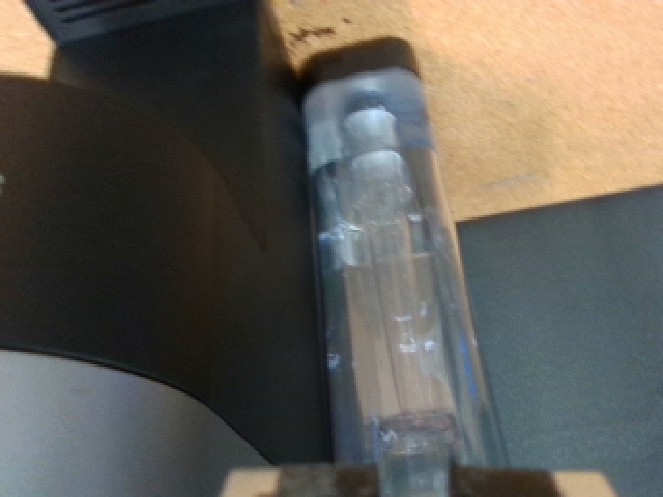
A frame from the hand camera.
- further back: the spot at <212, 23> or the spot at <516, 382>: The spot at <516, 382>
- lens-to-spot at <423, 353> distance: 28.7 centimeters
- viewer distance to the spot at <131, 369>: 14.1 centimeters
